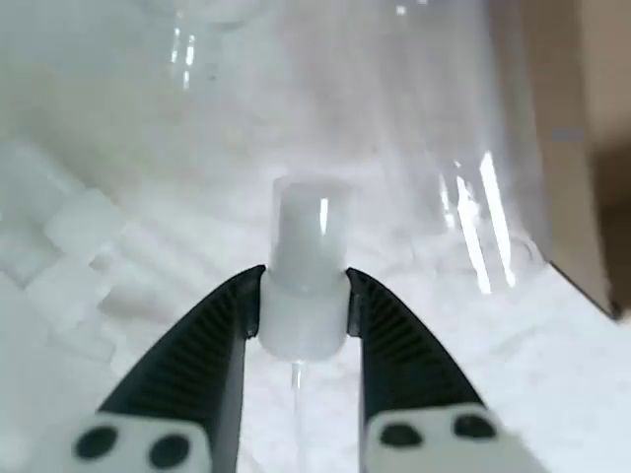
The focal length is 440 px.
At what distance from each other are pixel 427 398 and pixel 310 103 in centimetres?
9.4

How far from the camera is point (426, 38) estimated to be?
0.13 meters

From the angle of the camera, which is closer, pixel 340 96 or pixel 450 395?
pixel 450 395

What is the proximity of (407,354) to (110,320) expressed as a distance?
12.2 cm

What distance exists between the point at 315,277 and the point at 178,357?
4.2cm

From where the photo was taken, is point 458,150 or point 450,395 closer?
point 450,395

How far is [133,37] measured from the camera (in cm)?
13.1

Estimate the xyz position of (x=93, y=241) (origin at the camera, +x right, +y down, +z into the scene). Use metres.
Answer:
(-0.077, 0.002, 0.149)

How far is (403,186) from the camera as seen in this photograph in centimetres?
15.4

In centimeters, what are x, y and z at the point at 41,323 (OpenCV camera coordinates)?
(-10.9, 3.4, 17.2)

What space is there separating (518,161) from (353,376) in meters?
0.10

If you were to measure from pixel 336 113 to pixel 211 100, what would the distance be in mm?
39

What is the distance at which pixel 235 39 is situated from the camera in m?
0.13

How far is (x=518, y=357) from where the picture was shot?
0.18 meters

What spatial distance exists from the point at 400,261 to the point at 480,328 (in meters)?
0.05

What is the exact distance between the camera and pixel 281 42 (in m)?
0.13

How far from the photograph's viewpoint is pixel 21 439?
20.0 centimetres

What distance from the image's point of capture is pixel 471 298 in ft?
0.57

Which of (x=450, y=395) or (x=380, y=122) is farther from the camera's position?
(x=380, y=122)

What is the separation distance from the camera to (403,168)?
5.94 inches

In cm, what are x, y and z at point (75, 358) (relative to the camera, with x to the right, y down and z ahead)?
(-10.0, 4.9, 17.9)
